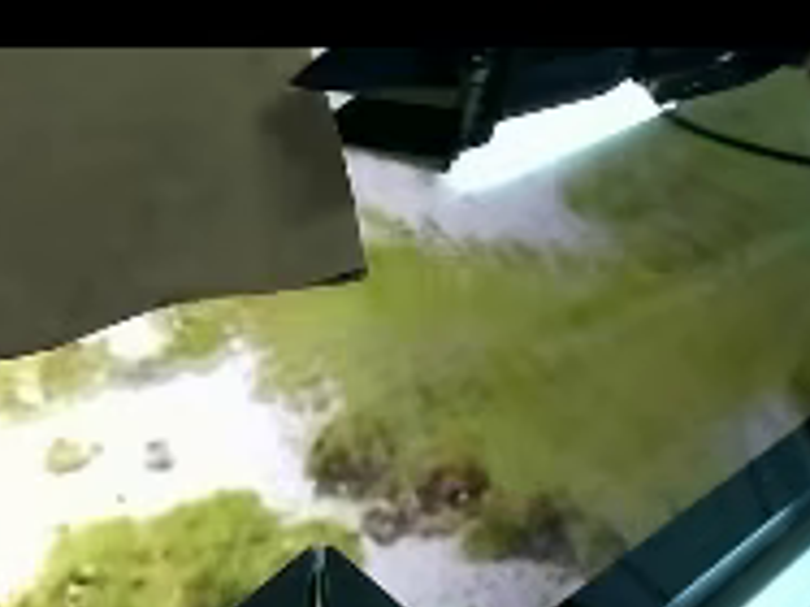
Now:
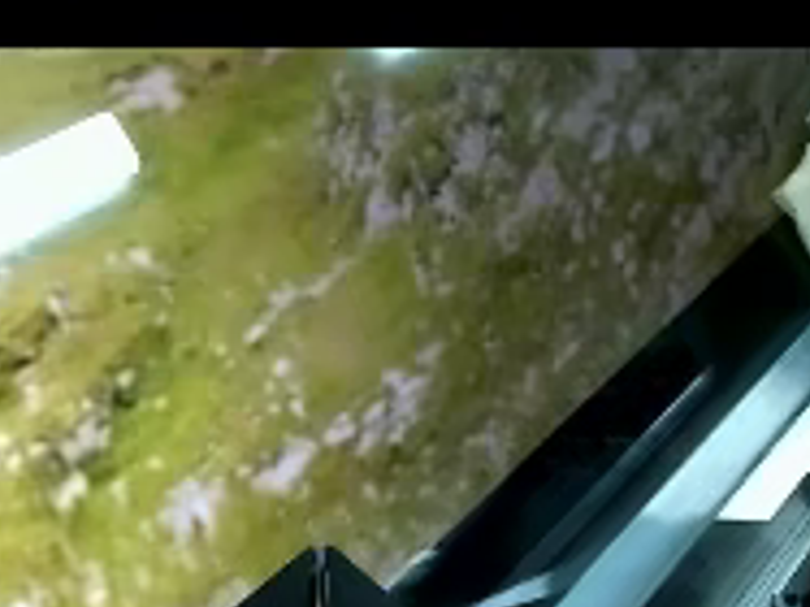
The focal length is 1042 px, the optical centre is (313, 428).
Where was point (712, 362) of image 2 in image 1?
[782, 511]
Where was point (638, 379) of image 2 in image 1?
[711, 516]
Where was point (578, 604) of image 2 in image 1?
out of view
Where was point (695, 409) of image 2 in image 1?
[761, 554]
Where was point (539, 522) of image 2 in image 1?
out of view
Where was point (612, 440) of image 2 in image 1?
[682, 569]
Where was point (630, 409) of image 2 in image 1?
[701, 543]
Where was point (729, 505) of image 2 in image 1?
out of view
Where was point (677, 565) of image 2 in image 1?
out of view
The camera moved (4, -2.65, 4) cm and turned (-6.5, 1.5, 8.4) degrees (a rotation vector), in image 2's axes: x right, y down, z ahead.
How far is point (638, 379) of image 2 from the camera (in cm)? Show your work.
Same point in image 1: (711, 516)
Lens distortion: small
Corrected for the turn = (711, 516) rotated by (6.5, -1.5, -8.4) degrees = (680, 341)
Shift in x = 680 − 638 = 42 px
Pixels from centre = 680 − 313 = 367 px
Depth = (focal length × move right − pixels from centre × move ahead) / shift = (1042 × 4 − 367 × 4) / 42 = (4168 − 1468) / 42 = 2700 / 42 = 64.3 cm
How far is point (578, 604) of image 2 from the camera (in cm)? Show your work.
Same point in image 1: out of view, so can't triangulate
Depth by eye ≈ 57.7 cm
